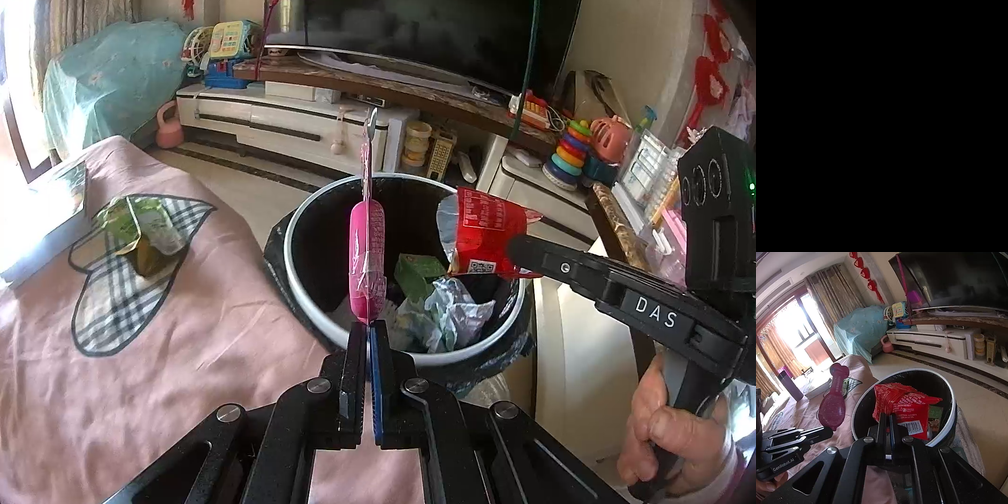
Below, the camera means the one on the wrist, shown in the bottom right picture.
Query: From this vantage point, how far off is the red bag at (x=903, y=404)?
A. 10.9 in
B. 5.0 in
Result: B.
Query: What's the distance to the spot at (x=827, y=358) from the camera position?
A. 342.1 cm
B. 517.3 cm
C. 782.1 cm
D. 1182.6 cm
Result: A.
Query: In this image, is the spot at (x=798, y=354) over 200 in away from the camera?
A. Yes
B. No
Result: B.
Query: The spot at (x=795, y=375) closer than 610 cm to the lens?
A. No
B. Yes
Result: B.
